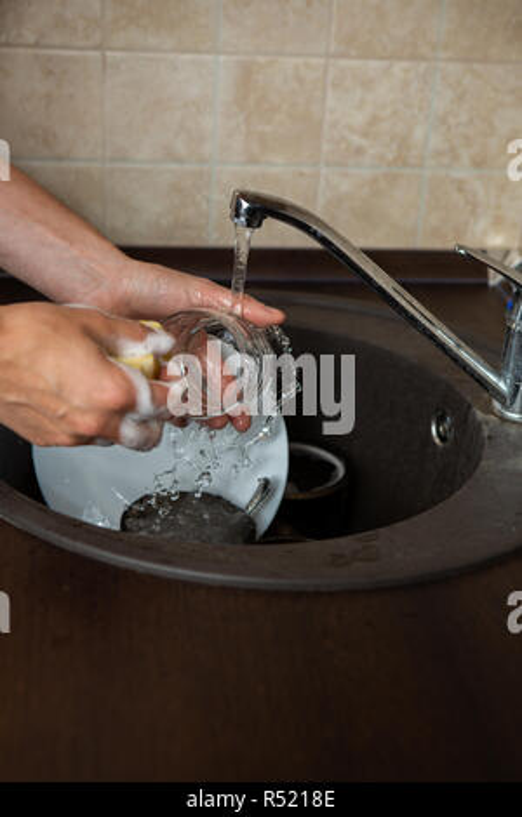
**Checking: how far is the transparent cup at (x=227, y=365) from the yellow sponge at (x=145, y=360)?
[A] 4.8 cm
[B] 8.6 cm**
B

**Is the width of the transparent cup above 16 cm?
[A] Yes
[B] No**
B

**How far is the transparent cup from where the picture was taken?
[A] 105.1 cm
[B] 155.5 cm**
A

